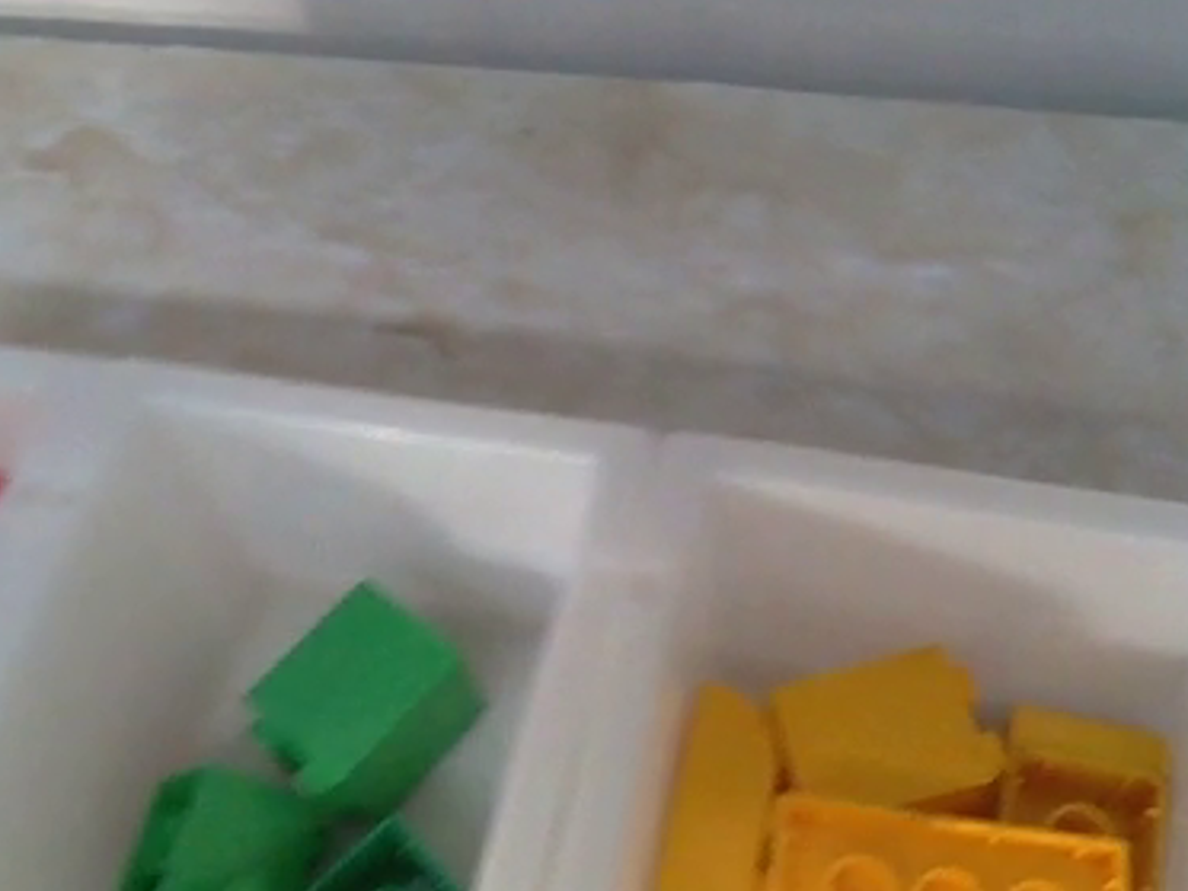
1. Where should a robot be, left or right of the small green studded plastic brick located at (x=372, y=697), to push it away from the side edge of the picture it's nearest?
Left.
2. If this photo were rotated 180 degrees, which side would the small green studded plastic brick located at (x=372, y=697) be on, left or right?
Right.
